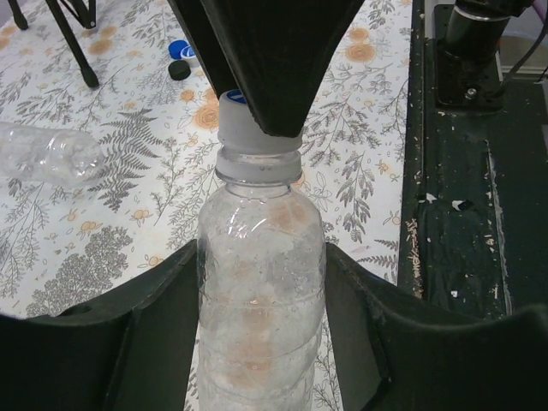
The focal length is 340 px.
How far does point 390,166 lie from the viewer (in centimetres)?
35.6

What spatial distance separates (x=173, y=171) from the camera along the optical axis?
38.7cm

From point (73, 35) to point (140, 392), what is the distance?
511 millimetres

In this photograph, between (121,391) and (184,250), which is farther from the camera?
(184,250)

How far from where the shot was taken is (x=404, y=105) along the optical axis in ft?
1.305

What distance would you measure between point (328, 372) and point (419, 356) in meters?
0.242

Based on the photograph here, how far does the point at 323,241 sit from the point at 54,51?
611mm

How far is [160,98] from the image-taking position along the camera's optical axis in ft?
1.489

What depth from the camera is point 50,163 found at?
0.354 meters

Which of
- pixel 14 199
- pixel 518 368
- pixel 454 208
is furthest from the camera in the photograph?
pixel 14 199

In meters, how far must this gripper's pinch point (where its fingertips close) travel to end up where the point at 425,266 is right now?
0.219

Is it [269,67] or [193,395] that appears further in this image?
[193,395]

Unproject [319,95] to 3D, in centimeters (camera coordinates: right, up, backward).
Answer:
(6.6, 14.2, -42.2)

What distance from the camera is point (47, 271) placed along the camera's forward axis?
342mm

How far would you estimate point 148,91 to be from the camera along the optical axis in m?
0.464

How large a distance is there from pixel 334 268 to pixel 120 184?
335 millimetres

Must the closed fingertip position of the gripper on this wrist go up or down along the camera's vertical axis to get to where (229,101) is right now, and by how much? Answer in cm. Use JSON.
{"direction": "up", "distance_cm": 5.3}

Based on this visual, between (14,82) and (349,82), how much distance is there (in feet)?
1.655

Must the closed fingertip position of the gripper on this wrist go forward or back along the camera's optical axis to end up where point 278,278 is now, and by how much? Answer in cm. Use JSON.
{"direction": "back", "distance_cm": 2.9}

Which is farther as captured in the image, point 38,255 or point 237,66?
point 38,255

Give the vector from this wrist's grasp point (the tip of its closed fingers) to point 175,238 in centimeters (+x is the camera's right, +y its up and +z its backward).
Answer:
(-9.2, -1.3, -19.4)

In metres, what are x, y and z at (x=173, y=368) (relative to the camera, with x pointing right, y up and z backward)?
(-0.028, -0.048, -0.100)

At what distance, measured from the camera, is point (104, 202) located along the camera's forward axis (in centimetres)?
37.7

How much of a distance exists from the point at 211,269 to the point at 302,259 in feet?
0.111

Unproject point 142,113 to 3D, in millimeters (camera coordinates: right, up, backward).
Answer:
(-165, 126, -443)

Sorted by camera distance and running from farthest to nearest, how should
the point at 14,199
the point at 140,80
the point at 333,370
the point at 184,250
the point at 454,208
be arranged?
the point at 140,80, the point at 14,199, the point at 454,208, the point at 333,370, the point at 184,250

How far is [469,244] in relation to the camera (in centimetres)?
30.9
